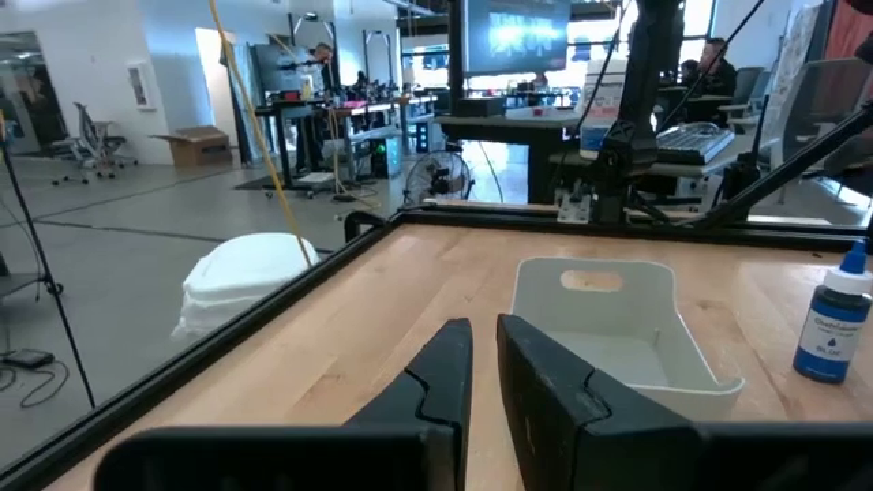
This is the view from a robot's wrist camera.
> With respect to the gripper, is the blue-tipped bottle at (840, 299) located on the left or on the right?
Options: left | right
right
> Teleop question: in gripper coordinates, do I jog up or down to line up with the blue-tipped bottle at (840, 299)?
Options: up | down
down
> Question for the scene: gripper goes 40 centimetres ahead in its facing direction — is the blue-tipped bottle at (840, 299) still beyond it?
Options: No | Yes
No
